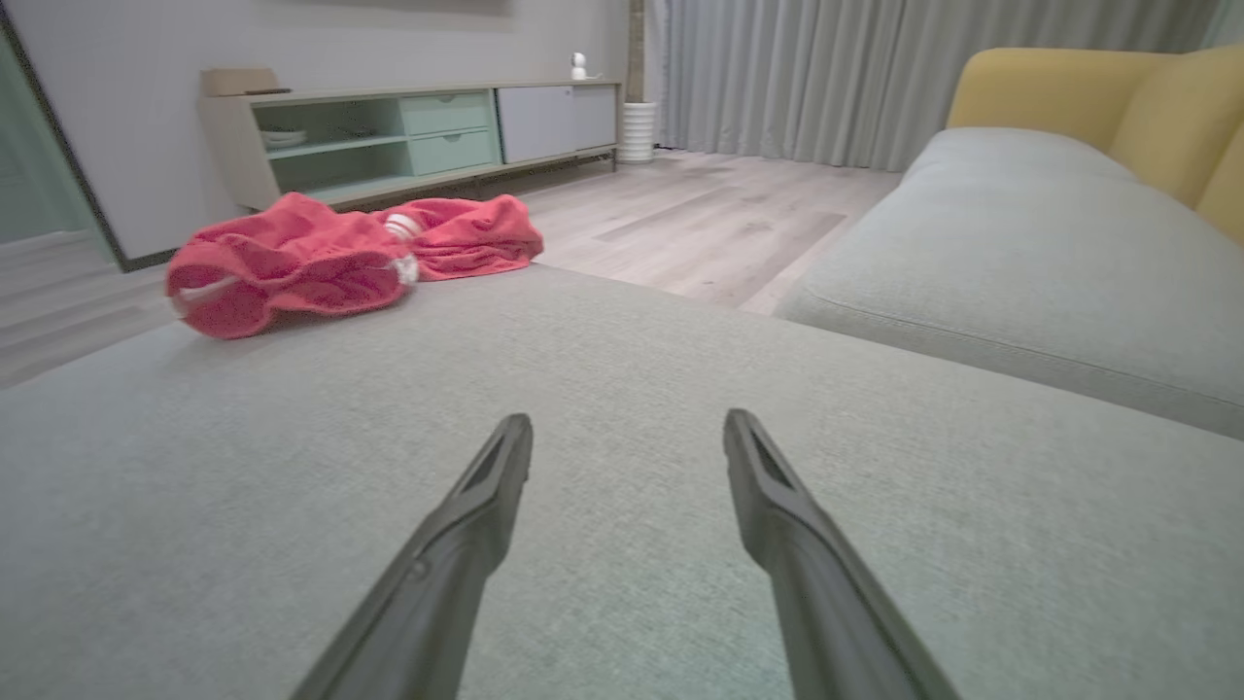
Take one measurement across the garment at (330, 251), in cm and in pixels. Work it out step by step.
Actual size ≈ 30.7 cm
Opposite edges: (166, 286), (525, 210)
Size in the image = √((525 − 166)² + (286 − 210)²) = 367 px
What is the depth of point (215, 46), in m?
1.574
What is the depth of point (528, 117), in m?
2.310
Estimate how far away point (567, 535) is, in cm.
19.3
